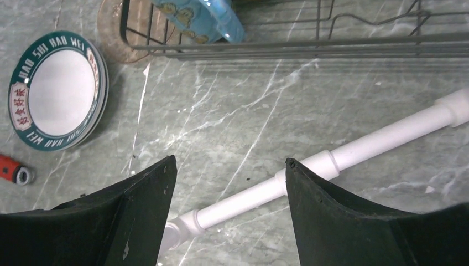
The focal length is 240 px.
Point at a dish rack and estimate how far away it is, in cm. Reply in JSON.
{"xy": [297, 29], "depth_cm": 32.5}
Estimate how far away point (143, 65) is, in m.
0.389
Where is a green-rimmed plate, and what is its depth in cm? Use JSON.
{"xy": [57, 91], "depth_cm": 41.1}
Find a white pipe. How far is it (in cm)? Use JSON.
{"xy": [448, 113], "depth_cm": 24.7}
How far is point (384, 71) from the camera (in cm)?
29.2
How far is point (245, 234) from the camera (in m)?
0.321
